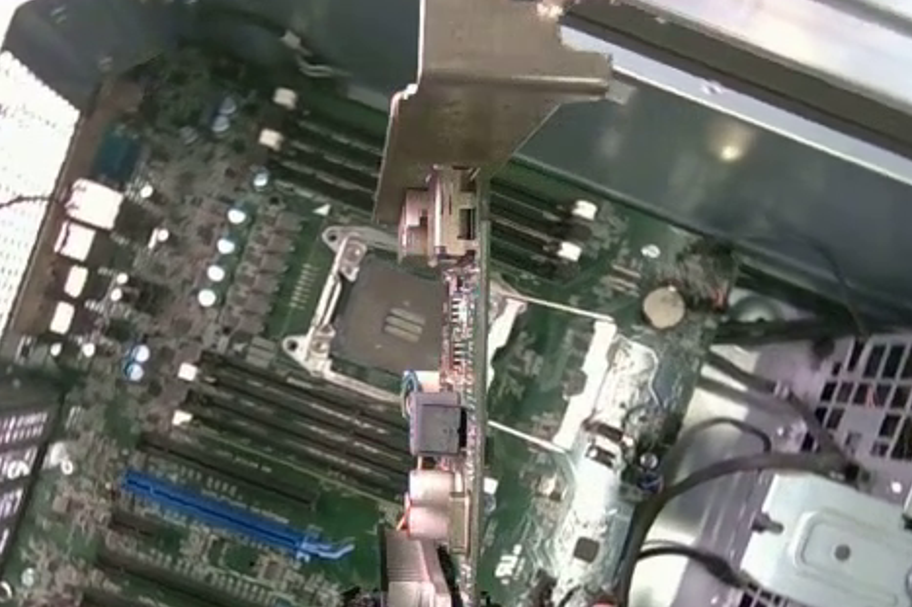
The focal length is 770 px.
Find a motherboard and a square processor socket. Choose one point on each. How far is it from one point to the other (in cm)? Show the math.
Motherboard: at (237, 352), depth ≈ 37.0 cm
Square processor socket: at (393, 311), depth ≈ 36.7 cm
Offset across the image ≈ 7.7 cm
Depth offset = 37.0 − 36.7 = 0.3 cm
Distance = √(offset across the image² + depth offset²) = √(7.7² + 0.3²) = 7.7 cm
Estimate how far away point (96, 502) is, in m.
0.373
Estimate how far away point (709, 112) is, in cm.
22.6
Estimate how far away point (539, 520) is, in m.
0.373
